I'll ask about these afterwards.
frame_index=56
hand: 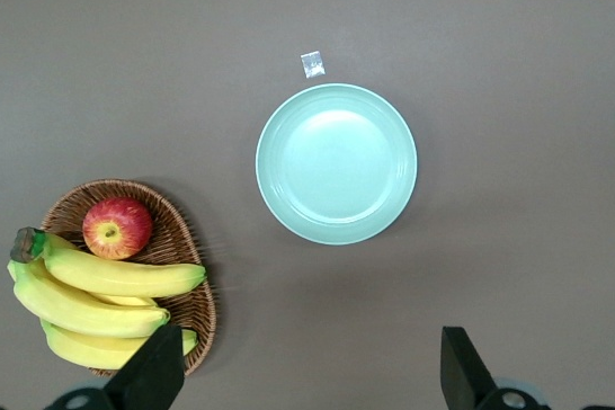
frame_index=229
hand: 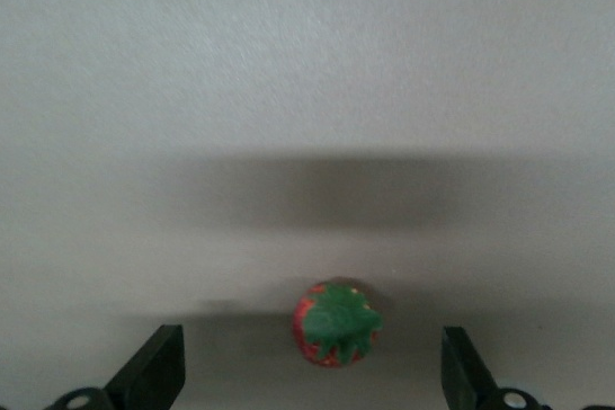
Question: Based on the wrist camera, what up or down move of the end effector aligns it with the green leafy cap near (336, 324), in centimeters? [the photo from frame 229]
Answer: Up: 1.0 centimetres

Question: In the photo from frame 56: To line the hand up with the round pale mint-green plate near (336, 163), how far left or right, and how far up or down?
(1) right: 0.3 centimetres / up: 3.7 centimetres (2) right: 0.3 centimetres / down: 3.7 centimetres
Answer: 1

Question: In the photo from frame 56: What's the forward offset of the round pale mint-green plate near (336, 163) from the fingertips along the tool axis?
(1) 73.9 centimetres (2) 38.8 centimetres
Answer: 2

